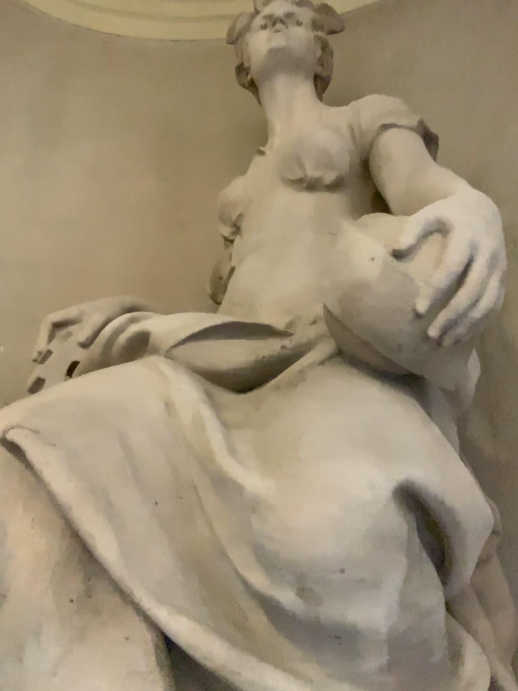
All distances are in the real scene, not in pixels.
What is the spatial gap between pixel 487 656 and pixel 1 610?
1016mm

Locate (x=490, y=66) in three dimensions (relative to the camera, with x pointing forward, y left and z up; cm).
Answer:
(273, -96, 115)

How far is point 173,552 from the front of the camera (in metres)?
1.17

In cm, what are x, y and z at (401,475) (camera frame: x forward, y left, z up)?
(111, -24, -22)

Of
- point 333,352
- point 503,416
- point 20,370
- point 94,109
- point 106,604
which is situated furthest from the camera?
point 94,109

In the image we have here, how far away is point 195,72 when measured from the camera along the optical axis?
3479 millimetres

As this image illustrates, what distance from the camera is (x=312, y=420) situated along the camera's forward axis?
120 centimetres

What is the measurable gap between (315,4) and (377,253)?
76.1 inches

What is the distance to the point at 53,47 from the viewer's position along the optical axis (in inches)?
133

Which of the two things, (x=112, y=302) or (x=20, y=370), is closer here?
(x=112, y=302)

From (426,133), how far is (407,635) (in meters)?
1.63

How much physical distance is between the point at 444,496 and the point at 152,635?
0.56 m

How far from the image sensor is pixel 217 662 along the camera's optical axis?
1039mm

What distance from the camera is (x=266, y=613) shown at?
3.72 feet

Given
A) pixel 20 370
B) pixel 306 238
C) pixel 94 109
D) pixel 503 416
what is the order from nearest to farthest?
pixel 306 238 < pixel 503 416 < pixel 20 370 < pixel 94 109

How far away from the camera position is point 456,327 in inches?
48.8

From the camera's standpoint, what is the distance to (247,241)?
2094mm

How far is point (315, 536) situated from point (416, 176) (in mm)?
1125

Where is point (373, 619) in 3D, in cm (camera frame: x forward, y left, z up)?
(108, -19, -45)

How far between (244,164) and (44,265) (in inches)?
41.7

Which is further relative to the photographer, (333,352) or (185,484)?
(333,352)

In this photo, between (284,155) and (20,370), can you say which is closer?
(284,155)

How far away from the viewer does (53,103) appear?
324 centimetres
